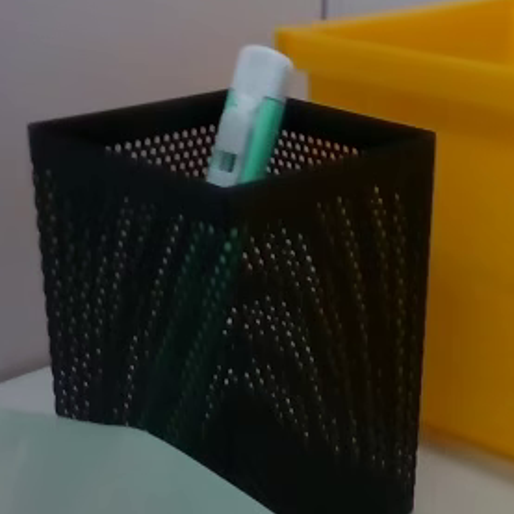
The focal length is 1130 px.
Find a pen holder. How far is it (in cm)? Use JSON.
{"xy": [238, 323], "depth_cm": 24.9}
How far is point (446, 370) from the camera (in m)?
0.349
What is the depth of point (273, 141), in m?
0.305
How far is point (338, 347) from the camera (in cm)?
27.5
